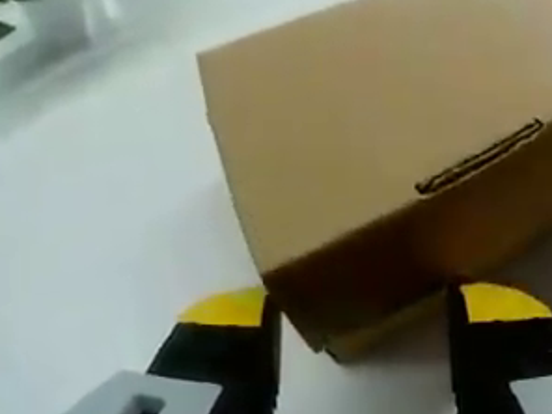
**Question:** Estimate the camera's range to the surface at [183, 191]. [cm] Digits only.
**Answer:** 27.2

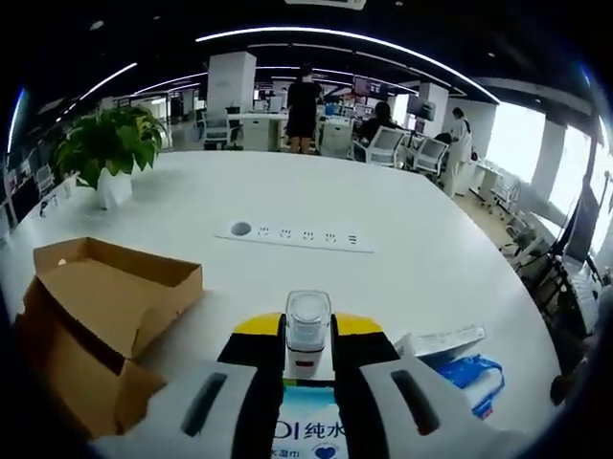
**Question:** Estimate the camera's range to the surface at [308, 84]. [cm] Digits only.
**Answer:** 196.8

